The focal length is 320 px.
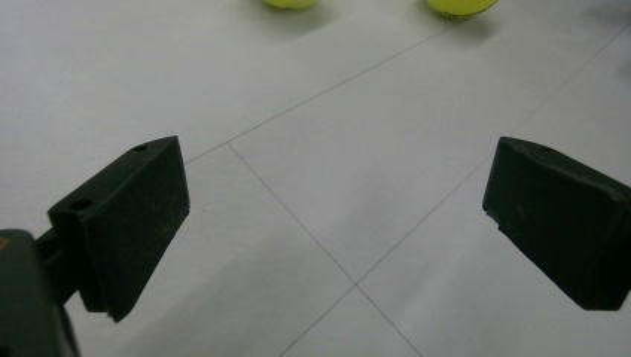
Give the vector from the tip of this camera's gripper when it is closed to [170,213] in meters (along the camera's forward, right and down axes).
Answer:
(-0.024, -0.042, 0.014)

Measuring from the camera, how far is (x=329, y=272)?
0.428ft

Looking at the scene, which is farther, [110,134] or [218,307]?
[110,134]

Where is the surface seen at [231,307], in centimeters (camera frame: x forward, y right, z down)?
(11.8, -3.1, 4.7)

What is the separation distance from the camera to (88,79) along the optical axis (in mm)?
177

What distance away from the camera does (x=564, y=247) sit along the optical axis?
7.0 cm

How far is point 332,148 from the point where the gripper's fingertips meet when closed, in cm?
6.3

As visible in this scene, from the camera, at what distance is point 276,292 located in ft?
0.405

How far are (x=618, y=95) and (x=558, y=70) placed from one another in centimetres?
4.3

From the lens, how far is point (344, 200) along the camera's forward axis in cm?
15.1

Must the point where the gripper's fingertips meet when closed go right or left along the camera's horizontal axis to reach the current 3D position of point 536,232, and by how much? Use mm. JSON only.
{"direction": "right", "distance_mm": 49}

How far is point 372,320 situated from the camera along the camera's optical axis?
0.402 feet

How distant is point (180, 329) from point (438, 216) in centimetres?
11.8

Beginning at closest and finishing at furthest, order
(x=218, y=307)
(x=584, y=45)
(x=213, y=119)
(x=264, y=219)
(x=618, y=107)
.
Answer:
(x=218, y=307) < (x=264, y=219) < (x=213, y=119) < (x=618, y=107) < (x=584, y=45)

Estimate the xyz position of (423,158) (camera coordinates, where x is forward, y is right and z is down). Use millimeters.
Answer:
(173, 58, -11)

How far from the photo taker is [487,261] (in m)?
0.143

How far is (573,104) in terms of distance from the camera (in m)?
0.220

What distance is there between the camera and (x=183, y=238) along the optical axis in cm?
13.1

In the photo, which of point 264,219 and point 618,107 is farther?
point 618,107

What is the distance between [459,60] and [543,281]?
160 millimetres

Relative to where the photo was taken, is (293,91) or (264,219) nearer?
(264,219)

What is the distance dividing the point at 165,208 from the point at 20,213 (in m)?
0.094

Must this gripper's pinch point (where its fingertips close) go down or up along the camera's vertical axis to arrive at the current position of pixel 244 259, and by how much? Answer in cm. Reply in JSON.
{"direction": "down", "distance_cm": 3.7}

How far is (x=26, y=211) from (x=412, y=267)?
161 mm

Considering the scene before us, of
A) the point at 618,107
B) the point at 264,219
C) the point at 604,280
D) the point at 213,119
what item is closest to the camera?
the point at 604,280

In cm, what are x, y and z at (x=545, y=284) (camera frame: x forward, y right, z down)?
(14.0, 10.1, 4.6)

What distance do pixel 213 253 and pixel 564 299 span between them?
150 millimetres
